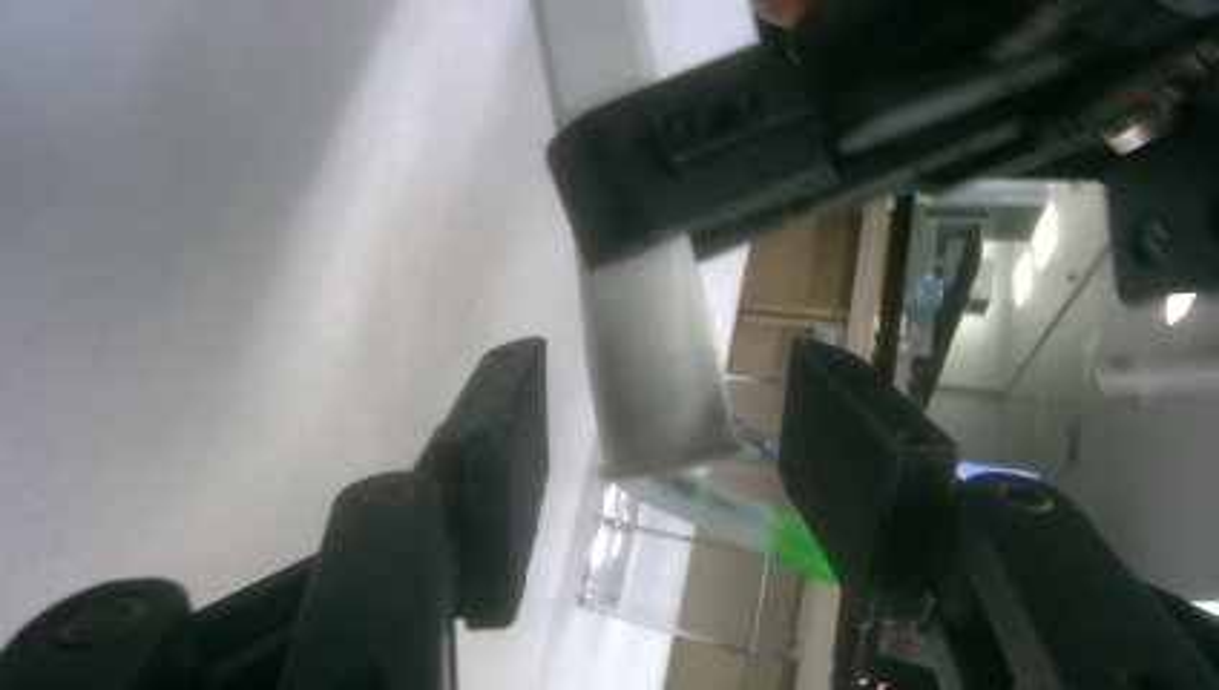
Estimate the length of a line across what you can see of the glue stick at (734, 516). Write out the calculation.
True size ≈ 2.1 cm
Edges: (725, 539), (743, 497)
Apparent size = √((743 - 725)² + (539 - 497)²) = 46 px
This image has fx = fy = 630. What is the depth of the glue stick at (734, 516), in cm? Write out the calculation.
Depth = focal length × true size / apparent size = 630 × 2.1 / 46 = 28.8 cm
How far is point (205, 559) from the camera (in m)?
0.13
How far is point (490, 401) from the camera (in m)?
0.08
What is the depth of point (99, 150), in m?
0.10
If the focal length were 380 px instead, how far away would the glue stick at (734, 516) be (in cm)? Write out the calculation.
Depth = focal length × true size / apparent size = 380 × 2.1 / 46 = 17.3 cm
